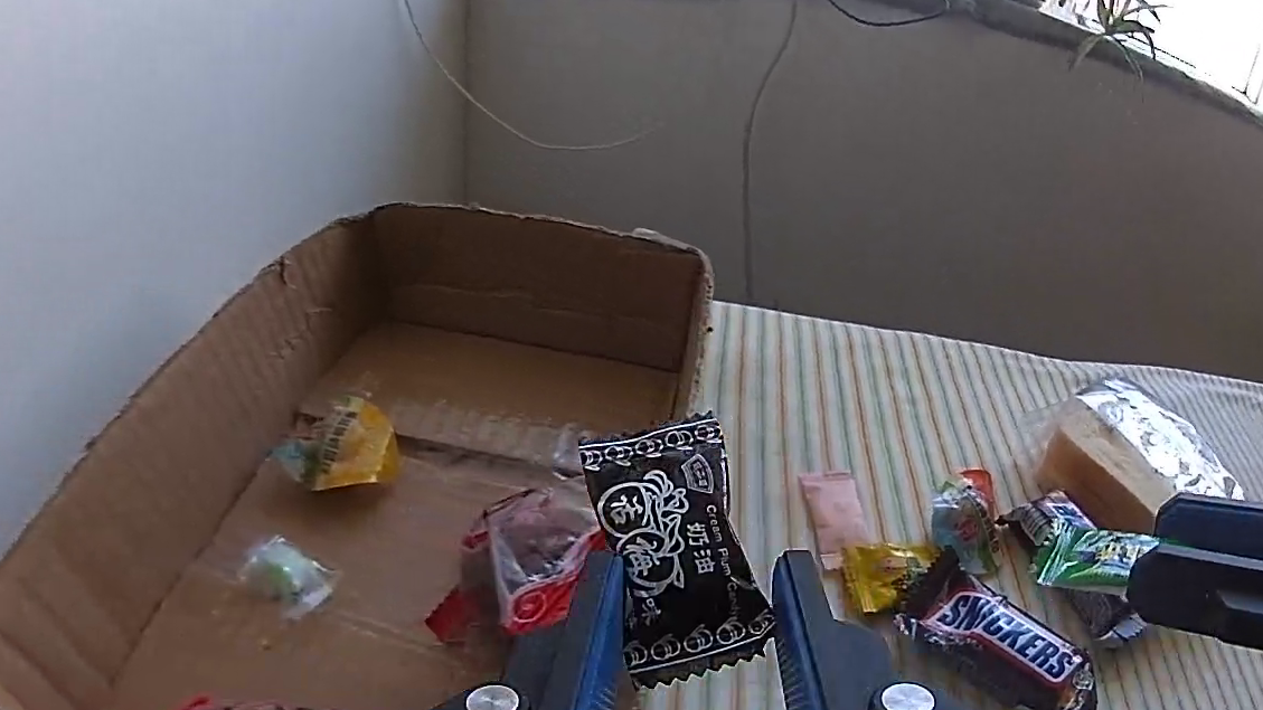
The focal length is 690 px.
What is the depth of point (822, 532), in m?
0.247
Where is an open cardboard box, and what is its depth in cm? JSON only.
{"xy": [152, 547], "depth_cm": 16.7}
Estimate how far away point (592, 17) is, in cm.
57.4
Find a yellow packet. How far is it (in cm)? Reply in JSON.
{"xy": [342, 446], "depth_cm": 22.1}
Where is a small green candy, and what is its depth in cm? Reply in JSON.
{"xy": [286, 575], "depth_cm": 18.8}
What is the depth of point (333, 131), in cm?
39.3
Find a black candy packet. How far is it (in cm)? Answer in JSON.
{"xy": [678, 547], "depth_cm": 12.3}
